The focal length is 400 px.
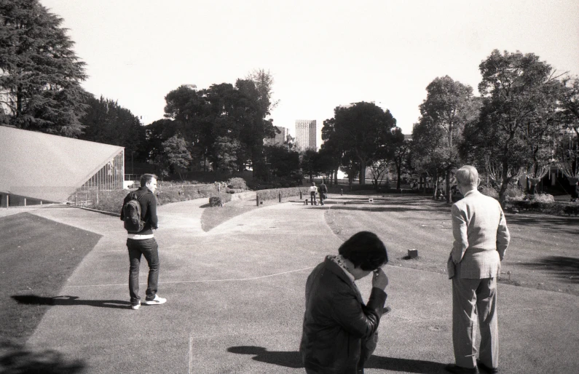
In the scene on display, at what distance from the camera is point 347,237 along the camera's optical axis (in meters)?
13.6

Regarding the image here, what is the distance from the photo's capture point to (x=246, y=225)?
53.9ft

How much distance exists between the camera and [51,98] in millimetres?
27484

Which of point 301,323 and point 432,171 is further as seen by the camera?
point 432,171

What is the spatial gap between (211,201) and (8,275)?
1709 cm

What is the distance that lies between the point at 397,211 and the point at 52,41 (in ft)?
78.3

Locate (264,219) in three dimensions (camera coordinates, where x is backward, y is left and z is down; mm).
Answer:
(-19000, 1200, 1525)

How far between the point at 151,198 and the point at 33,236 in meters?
8.54

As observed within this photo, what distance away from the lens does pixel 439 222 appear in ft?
64.0

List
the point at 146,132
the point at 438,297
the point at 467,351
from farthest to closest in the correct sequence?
the point at 146,132 > the point at 438,297 > the point at 467,351

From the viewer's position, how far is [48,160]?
16.8 ft

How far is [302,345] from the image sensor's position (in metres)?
2.34

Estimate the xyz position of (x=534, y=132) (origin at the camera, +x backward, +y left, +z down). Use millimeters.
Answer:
(-24781, -15065, -3330)

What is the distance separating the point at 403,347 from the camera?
14.2 feet

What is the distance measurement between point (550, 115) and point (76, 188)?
26.9m

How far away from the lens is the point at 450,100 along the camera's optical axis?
38.3 meters

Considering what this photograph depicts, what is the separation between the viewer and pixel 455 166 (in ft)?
120

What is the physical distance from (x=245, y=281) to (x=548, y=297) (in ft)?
15.8

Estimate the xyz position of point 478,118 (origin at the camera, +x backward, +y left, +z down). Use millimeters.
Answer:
(-26984, -12656, -4600)

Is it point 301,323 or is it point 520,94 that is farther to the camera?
point 520,94

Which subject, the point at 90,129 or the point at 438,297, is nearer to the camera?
the point at 438,297

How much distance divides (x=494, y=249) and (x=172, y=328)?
3.72 meters

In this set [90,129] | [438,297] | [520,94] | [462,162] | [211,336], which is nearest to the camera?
[211,336]
